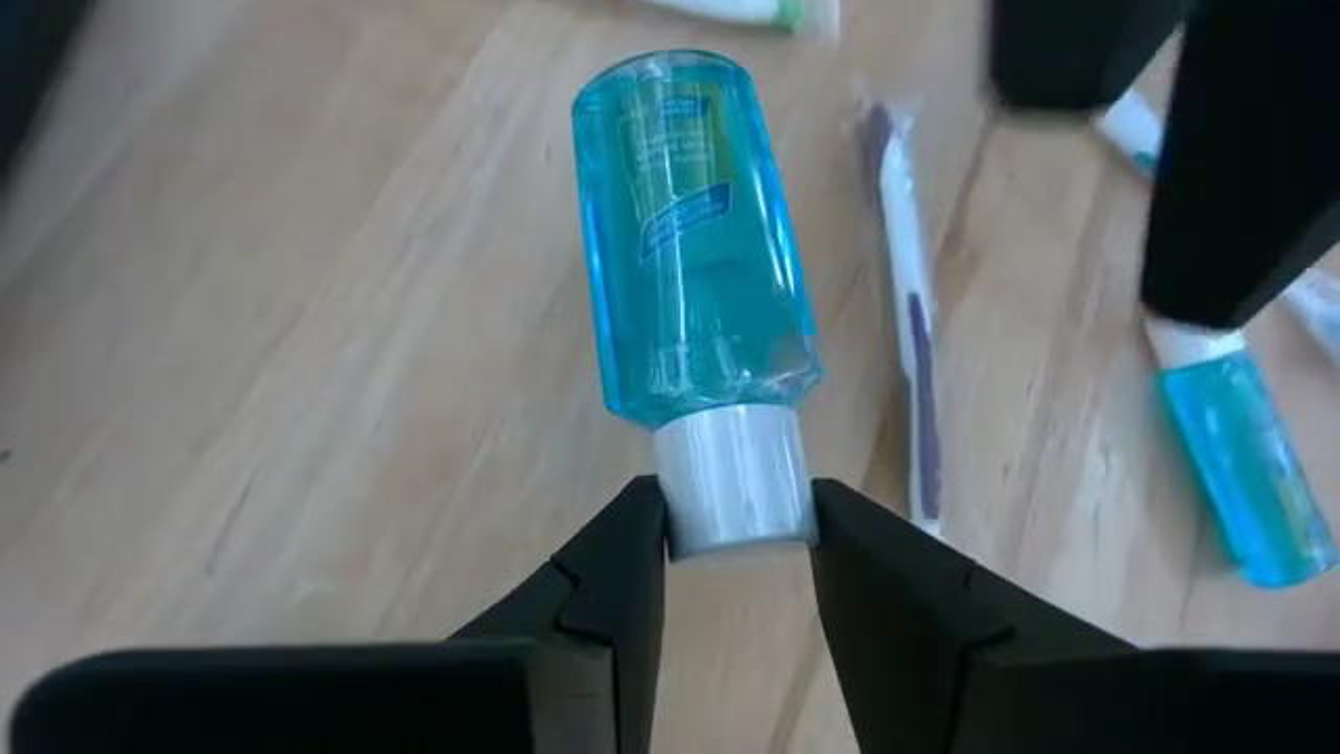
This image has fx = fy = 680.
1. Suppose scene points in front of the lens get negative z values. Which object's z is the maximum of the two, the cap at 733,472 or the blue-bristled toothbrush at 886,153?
The cap.
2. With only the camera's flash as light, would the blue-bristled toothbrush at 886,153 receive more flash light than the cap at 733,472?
No.
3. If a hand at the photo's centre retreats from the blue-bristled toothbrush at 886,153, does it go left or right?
Left.
